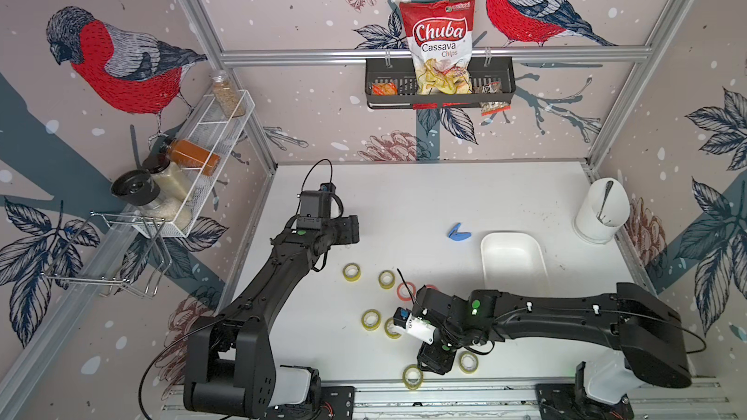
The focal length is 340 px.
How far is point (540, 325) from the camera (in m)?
0.501
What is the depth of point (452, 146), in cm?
123.8
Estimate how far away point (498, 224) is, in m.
1.055
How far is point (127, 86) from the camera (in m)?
0.679
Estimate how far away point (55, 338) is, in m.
0.496
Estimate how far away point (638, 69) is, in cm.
97.4
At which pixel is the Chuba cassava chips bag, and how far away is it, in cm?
(439, 32), 81.7 cm
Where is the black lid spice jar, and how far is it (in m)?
(137, 187), 0.590 m
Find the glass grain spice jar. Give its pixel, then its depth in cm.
(228, 100), 86.6 cm
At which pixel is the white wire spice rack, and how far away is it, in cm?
(204, 149), 74.9 cm
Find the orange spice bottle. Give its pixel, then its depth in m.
(191, 155), 0.731 m
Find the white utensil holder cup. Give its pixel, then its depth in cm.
(602, 212), 97.6 cm
